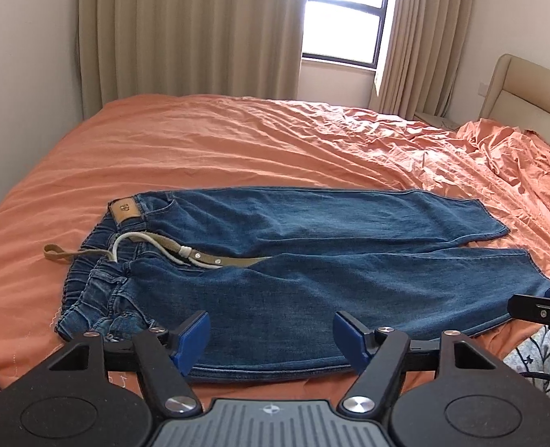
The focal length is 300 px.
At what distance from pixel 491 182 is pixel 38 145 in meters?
2.023

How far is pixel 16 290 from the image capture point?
0.301 meters

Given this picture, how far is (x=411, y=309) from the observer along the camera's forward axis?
1.335ft

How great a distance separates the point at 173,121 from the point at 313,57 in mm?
1386

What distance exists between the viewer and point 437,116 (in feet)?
6.719

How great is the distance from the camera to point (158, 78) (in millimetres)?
1652

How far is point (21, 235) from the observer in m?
0.391

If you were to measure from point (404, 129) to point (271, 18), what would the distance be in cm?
105.6

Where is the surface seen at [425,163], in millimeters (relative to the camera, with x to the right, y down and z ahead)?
(508, -208, 921)

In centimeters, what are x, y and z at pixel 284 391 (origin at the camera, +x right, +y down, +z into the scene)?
(1.0, 17.9, 28.8)

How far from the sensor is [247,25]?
152.4 cm

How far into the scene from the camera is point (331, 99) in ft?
6.423

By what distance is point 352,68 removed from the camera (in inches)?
73.14

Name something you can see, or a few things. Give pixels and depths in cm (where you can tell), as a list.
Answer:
- orange bedsheet [229,147]: 75.8 cm
- headboard [534,90]
- white cord [159,245]

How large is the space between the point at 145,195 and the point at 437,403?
549mm

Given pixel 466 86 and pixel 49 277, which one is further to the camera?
pixel 466 86

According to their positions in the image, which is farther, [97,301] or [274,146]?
[274,146]

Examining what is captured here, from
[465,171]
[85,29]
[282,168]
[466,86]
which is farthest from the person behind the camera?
[466,86]
